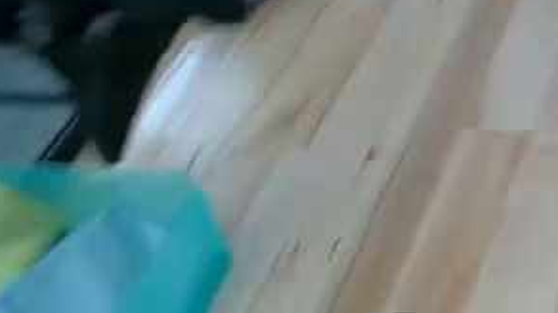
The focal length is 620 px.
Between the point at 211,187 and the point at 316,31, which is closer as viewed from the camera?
the point at 211,187

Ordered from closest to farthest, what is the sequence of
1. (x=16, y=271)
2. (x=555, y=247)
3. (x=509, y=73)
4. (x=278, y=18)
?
(x=555, y=247)
(x=509, y=73)
(x=16, y=271)
(x=278, y=18)

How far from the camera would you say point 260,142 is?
1.590ft

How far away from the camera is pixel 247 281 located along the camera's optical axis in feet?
1.283

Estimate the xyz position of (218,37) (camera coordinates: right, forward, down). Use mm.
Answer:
(-57, 631, -114)

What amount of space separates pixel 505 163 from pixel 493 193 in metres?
0.024

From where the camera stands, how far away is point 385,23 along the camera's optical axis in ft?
1.718

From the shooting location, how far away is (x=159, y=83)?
2.030 ft

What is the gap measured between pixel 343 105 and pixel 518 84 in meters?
0.129

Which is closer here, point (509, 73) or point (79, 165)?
point (509, 73)

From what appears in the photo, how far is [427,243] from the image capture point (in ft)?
1.150

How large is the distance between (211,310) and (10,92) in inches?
107.87

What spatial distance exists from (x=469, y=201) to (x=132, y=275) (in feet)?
0.724

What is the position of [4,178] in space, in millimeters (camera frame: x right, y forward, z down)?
(-205, 484, 18)

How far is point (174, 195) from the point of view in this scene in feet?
1.275

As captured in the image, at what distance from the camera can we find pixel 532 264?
31.1 centimetres

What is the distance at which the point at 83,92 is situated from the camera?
0.362m

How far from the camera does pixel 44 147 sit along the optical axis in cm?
58.4

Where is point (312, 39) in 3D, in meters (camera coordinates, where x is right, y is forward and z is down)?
(0.031, 0.556, -0.101)

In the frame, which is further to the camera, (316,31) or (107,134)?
(316,31)

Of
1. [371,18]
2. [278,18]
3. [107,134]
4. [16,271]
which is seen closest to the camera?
[107,134]

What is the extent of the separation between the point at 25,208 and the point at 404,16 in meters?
0.334

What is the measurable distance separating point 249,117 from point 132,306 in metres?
0.215
